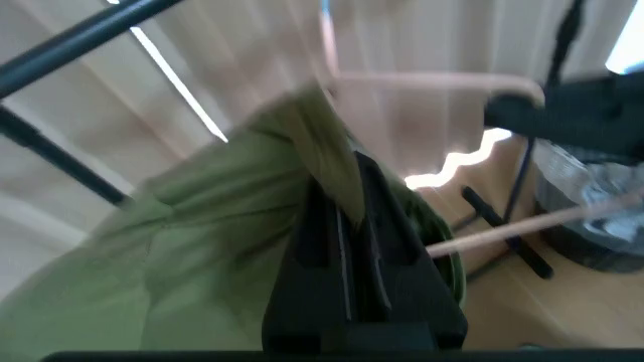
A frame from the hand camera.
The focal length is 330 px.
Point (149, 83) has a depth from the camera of 54.8 centimetres.
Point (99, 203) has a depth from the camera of 67.3 centimetres.
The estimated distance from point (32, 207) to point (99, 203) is 10.7 centimetres.
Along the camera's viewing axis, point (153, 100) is 57.0 centimetres out.
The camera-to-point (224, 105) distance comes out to 64.9 centimetres.
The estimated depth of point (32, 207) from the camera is 62.1 centimetres.
